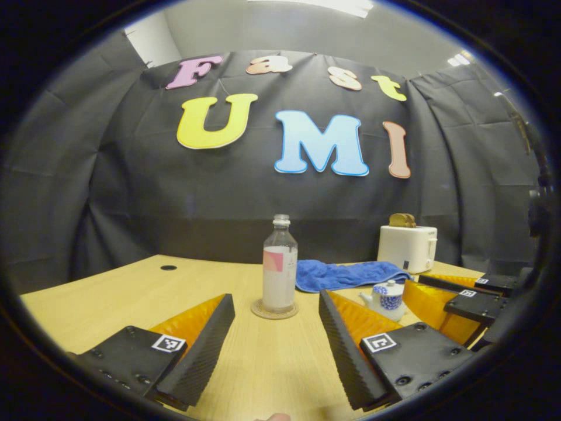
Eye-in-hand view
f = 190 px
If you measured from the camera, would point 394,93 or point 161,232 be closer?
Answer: point 161,232
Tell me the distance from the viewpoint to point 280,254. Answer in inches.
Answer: 12.1 in
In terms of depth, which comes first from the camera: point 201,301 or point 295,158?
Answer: point 201,301
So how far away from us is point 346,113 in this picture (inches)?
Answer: 28.0 in
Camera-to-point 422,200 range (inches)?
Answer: 27.9 in
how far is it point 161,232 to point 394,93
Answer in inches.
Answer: 59.4 in
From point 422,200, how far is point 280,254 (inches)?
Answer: 31.8 in
